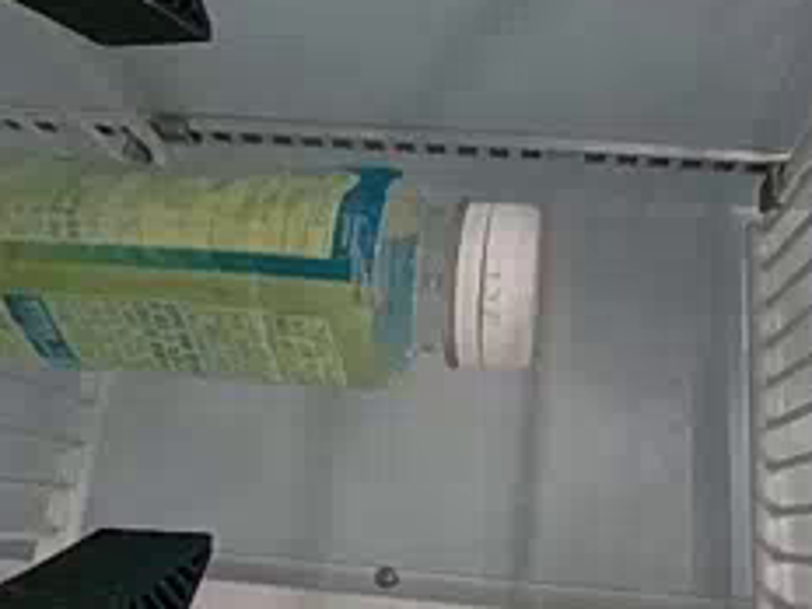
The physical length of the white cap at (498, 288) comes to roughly 0.036 m.
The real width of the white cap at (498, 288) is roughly 0.018 m.
